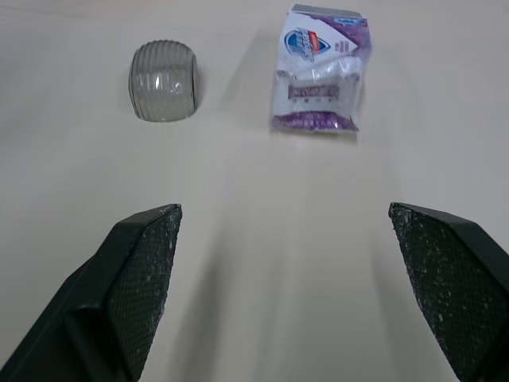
- depth from camera for the lid
Report lengths in cm.
- roughly 19.5 cm
- What's the grasp width for the lid in cm?
- roughly 4.5 cm
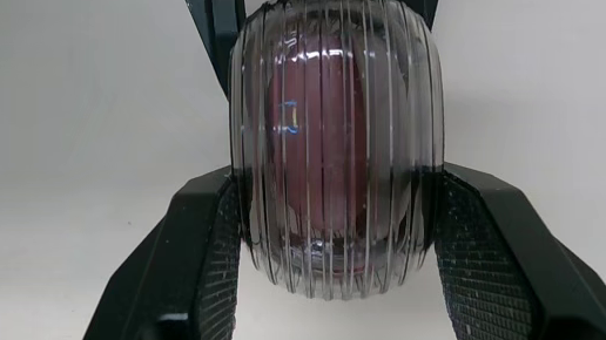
- depth from camera for the pink soap bar
Report lengths in cm.
- roughly 8.1 cm
- What's the grasp width for the pink soap bar in cm?
- roughly 1.7 cm
